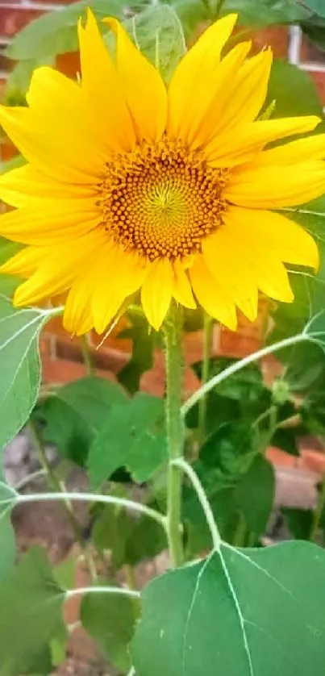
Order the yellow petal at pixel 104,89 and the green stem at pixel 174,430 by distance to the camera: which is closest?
yellow petal
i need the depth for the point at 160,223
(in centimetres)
81.9
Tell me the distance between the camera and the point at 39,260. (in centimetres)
79.6
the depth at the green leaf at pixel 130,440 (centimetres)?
105.6
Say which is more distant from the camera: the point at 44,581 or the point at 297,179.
point at 44,581
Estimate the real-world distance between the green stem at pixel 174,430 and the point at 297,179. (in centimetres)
23.2
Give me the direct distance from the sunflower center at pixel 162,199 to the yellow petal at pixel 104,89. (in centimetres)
8.0
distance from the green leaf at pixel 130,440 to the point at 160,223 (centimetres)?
27.8
